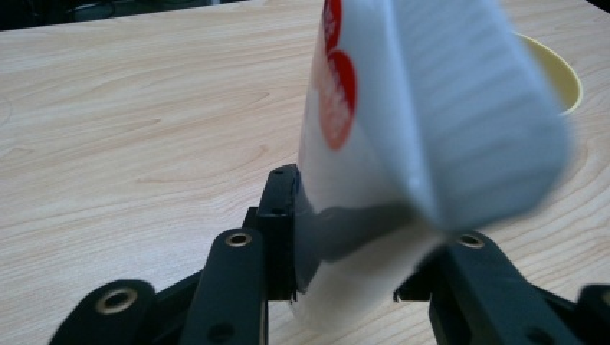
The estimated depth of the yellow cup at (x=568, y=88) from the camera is 6.8in.
